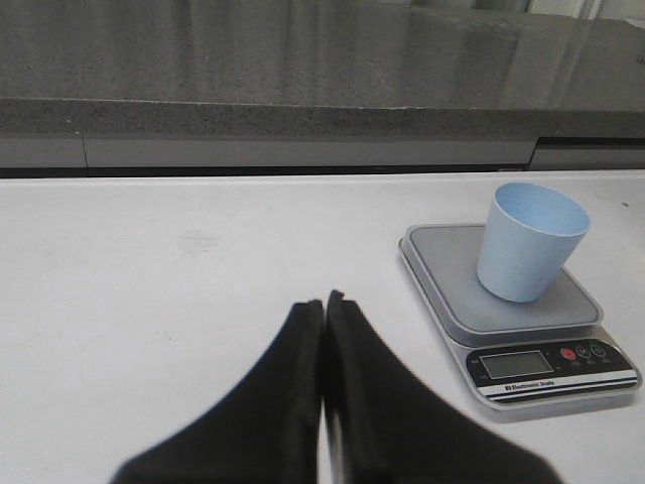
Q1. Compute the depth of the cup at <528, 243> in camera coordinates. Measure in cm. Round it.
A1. 38cm or so.

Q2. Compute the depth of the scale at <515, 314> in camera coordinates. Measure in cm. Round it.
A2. 42cm or so.

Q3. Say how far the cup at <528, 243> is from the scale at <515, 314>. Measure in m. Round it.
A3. 0.07m or so.

